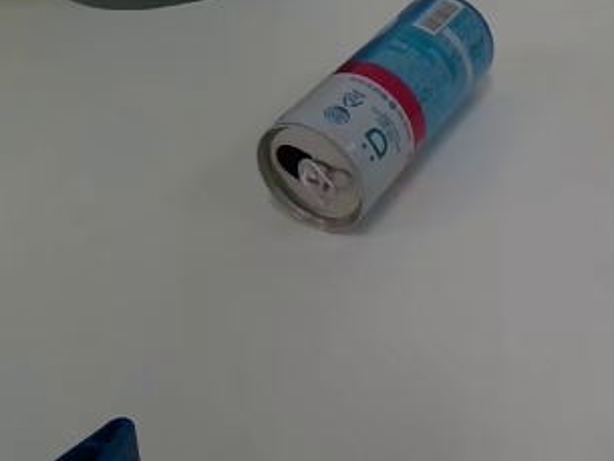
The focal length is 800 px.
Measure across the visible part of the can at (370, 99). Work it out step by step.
True size: about 4.8 cm
Opposite edges: (340, 69), (420, 148)
Size in the image = sqrt((420 - 340)^2 + (148 - 69)^2) = 112 px
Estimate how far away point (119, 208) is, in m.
0.355
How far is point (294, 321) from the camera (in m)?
0.298
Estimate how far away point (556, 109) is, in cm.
40.3
